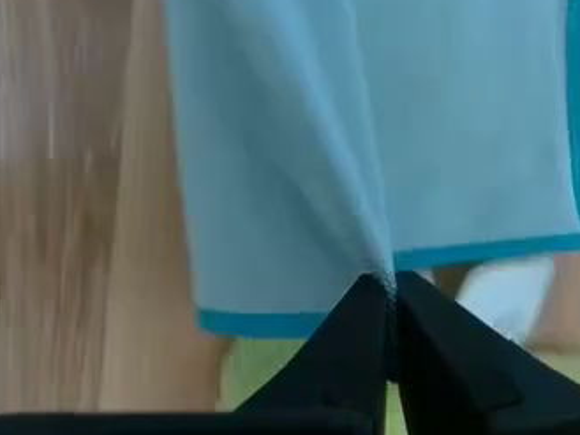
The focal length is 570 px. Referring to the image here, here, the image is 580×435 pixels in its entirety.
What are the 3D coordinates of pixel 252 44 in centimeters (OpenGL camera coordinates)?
(-0.9, 4.5, -14.7)

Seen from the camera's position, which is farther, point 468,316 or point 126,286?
point 126,286

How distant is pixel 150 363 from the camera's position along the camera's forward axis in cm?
16.5

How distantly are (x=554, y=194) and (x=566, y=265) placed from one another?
31 millimetres

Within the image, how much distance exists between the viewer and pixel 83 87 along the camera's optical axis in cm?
14.8

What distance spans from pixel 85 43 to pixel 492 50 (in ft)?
0.40

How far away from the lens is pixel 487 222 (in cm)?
18.8

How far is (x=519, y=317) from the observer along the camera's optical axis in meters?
0.20

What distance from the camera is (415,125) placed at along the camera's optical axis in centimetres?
17.5

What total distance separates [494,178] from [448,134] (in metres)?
0.02

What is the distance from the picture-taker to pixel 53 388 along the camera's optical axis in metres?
0.16

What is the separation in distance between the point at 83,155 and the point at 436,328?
107 millimetres

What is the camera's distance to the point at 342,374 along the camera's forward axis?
0.219 ft

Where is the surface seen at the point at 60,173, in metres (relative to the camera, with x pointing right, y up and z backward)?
(-0.058, 0.011, -0.150)

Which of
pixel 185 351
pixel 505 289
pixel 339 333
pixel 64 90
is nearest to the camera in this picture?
pixel 339 333

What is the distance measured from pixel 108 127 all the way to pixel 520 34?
130 millimetres

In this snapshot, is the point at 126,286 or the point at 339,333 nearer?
the point at 339,333

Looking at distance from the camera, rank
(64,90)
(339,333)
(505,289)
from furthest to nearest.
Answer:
1. (505,289)
2. (64,90)
3. (339,333)

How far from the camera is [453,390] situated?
2.59 inches

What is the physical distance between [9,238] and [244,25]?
8.0 cm

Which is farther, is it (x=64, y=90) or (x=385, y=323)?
(x=64, y=90)

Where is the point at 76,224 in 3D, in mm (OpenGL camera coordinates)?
(-55, -2, -153)

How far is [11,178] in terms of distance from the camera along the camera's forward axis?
14.7cm
